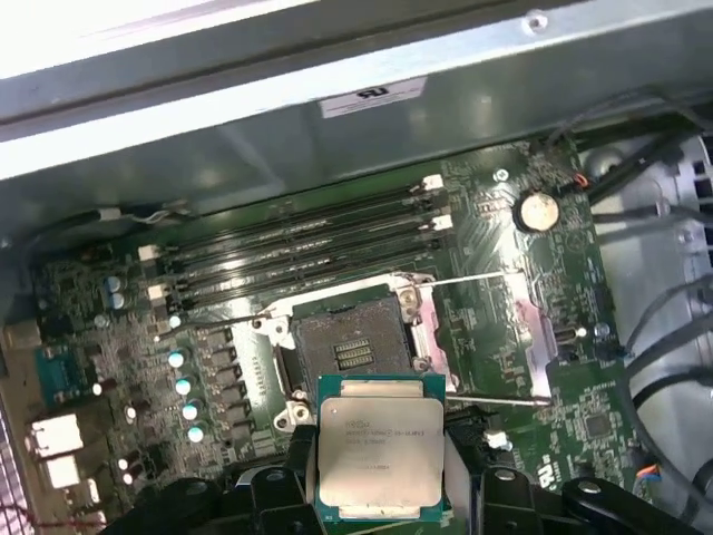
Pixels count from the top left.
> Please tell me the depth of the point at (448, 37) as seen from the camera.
8.8 centimetres
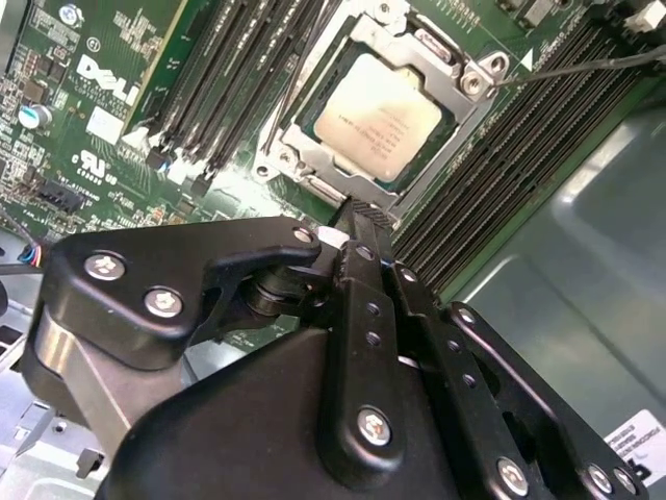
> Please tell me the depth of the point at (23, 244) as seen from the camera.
21.1 centimetres
